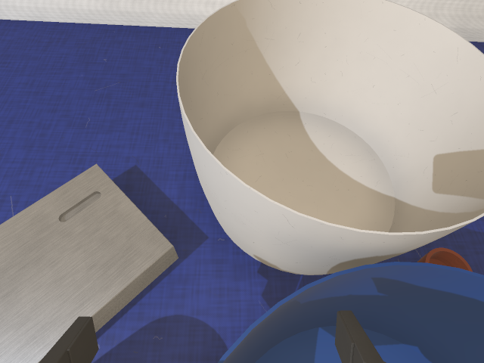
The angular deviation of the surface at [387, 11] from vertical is 1°.
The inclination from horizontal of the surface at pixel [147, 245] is 0°.
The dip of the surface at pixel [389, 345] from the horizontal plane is 0°.
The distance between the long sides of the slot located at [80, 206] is 0.3 inches.
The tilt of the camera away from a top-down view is 31°.
